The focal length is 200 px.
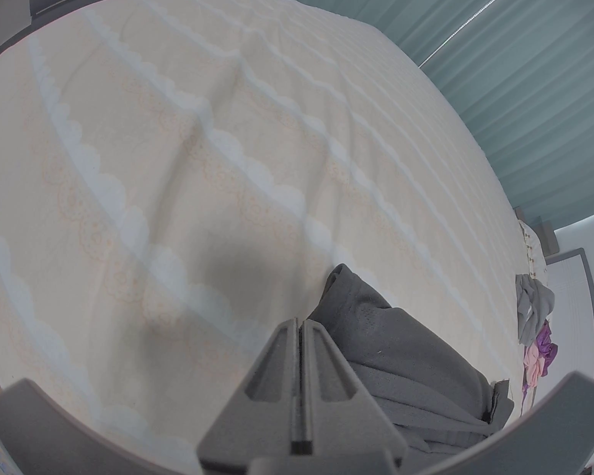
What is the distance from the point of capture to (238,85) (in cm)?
13.8

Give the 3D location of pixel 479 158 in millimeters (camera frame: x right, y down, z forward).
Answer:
(750, -311, 594)

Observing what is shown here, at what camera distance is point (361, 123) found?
0.660 feet

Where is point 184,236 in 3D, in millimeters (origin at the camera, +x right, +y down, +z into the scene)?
(-58, 0, 96)

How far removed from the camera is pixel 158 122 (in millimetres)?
101

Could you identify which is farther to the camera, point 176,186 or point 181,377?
point 176,186

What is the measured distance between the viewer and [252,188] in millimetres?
121

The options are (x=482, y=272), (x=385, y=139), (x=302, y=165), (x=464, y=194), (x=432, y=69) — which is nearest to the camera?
(x=302, y=165)

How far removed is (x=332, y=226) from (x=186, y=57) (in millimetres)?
198

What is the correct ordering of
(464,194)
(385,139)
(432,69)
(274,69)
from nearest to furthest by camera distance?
(274,69)
(385,139)
(464,194)
(432,69)

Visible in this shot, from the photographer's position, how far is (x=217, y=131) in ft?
0.39

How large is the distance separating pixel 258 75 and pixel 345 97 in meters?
0.11

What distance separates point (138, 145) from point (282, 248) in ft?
0.36

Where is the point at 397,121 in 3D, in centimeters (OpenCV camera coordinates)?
(15.4, -17.6, 25.5)

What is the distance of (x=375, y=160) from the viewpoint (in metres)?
0.19

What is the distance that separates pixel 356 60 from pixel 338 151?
0.29 meters

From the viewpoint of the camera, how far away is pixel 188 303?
0.09 m

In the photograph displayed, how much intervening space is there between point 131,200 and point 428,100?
2.360 feet

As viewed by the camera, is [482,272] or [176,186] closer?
[176,186]

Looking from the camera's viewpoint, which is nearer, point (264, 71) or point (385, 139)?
point (264, 71)

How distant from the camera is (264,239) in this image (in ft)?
0.38

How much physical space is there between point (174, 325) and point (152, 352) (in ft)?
0.06

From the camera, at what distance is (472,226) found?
290 millimetres
